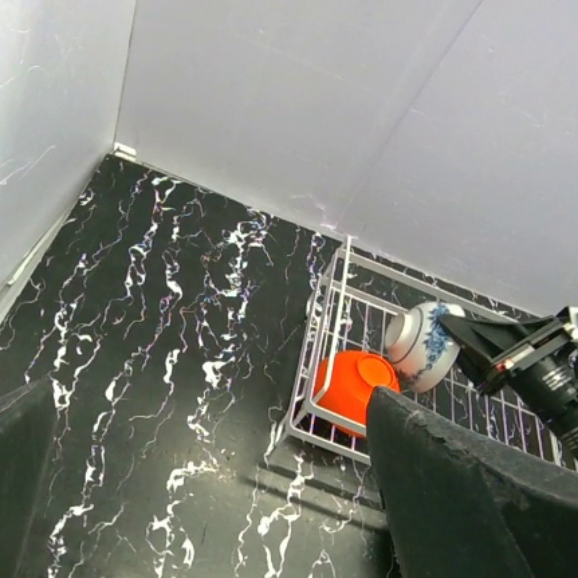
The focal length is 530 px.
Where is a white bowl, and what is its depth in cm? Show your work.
Position in the image: (420, 348)
Opposite edges: (416, 390), (426, 304)
Apparent size = sqrt((426 - 416)^2 + (390 - 304)^2) = 87 px
True size ≈ 10.3 cm
Distance from the camera = focal length * true size / apparent size = 530 * 10.3 / 87 = 62.7 cm
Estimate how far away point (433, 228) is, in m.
0.863
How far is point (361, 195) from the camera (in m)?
0.850
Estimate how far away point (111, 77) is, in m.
0.754
